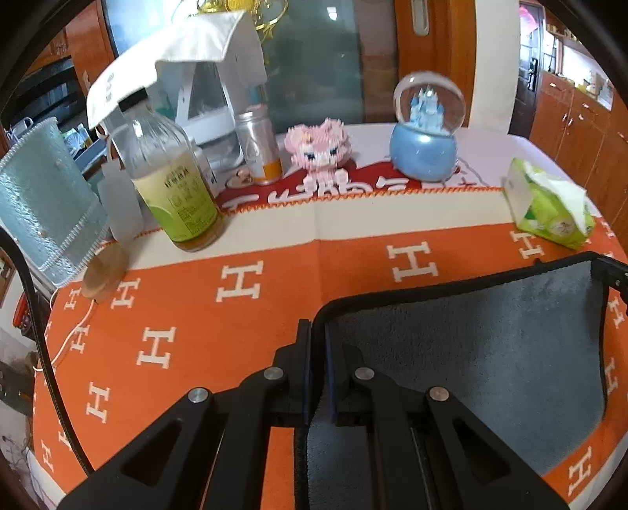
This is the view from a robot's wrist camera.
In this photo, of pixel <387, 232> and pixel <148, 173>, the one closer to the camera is pixel <148, 173>.
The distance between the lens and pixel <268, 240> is 26.6 cm.
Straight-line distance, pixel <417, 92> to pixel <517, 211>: 20.2 cm.
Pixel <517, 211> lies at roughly 22.8 cm from the camera.
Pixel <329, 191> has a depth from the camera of 30.7 cm.
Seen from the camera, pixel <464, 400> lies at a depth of 13.2 cm.
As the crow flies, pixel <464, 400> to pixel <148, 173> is 33.0 cm.
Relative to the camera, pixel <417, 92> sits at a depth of 22.6 cm.
